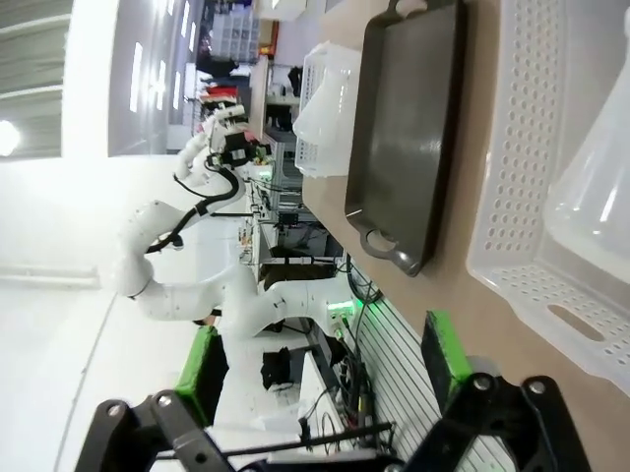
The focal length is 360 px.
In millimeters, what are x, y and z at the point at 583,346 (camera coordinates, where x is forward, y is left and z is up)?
(184, -174, -69)

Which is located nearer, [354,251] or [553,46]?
[553,46]

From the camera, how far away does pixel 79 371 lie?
176.9 cm

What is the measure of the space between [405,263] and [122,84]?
3238 mm

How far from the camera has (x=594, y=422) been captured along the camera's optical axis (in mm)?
207

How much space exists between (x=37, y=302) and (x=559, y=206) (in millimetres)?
3159

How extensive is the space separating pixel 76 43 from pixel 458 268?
11.328 ft

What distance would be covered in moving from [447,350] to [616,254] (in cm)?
13.8

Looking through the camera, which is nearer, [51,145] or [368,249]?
[368,249]

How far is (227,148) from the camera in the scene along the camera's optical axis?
864mm

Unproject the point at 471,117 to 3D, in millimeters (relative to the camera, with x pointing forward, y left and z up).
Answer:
(398, -187, 156)

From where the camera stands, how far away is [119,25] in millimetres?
2376

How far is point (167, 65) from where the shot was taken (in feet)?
11.170

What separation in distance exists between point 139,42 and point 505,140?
3.664 meters

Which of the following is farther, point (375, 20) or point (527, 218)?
point (375, 20)

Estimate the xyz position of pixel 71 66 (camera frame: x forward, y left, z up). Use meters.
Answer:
(2.313, 2.185, 1.554)

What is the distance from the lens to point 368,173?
0.678m

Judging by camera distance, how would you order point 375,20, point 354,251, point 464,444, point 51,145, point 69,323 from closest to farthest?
point 464,444 < point 375,20 < point 354,251 < point 69,323 < point 51,145

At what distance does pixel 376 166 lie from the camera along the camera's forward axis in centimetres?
64.4

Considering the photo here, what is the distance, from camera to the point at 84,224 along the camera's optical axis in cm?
227.2

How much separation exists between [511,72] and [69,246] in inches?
115.78

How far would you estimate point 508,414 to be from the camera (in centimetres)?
8.1

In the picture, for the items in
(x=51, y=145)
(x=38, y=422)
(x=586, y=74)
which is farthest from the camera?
(x=51, y=145)
